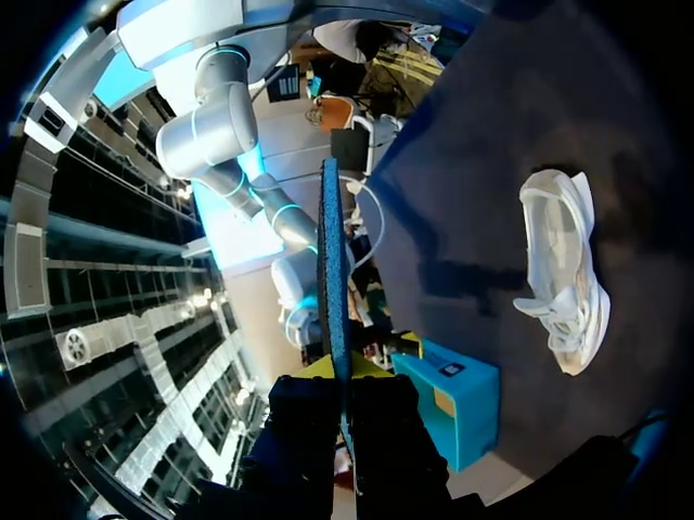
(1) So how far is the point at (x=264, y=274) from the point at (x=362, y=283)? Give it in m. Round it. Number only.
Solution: 1.1
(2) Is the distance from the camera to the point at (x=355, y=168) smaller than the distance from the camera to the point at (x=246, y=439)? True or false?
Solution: True
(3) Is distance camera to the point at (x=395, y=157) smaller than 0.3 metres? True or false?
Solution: False
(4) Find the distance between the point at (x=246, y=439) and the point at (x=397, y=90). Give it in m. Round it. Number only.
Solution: 7.8
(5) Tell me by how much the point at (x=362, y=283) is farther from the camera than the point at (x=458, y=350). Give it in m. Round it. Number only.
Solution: 1.1
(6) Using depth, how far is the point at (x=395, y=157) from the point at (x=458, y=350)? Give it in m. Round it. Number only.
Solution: 0.6
